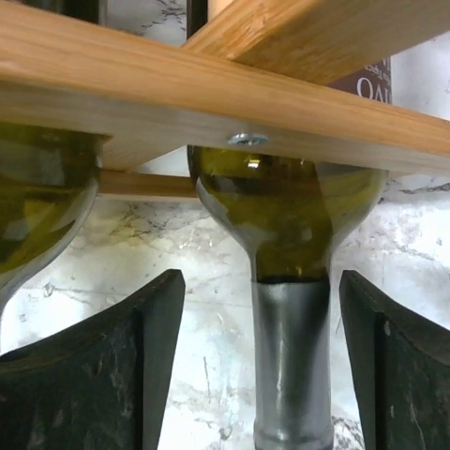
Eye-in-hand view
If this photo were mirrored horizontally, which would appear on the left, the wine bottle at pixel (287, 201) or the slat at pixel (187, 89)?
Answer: the wine bottle
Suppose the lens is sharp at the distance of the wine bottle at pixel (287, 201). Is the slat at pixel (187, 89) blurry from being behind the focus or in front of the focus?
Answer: in front of the focus
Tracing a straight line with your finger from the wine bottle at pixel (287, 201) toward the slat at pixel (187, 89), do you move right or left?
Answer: left
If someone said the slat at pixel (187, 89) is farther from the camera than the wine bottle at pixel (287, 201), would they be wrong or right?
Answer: wrong
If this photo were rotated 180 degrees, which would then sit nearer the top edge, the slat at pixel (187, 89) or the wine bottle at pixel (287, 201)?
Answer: the wine bottle
